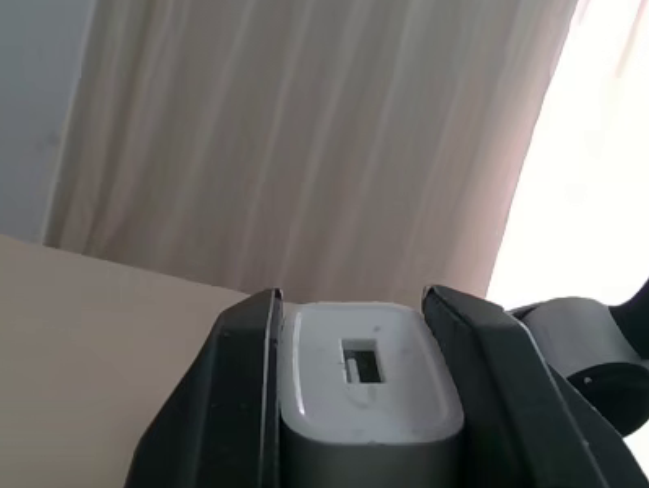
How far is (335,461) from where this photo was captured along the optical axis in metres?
0.069

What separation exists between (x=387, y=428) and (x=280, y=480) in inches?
0.56

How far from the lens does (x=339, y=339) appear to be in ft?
0.282

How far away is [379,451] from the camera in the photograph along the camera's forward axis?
0.227 ft

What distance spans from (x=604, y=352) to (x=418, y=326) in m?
0.302

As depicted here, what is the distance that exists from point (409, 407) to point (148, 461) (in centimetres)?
3.0

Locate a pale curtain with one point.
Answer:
(339, 80)

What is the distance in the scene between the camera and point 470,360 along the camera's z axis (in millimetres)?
76

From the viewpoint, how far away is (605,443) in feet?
0.211

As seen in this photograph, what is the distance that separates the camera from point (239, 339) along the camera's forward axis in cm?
7.7

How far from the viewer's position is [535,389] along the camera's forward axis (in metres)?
0.069

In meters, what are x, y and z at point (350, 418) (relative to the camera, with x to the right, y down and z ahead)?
(0.003, 0.020, 0.072)

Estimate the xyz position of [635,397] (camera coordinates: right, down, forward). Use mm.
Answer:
(165, 82, 345)

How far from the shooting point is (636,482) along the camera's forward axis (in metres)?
0.062
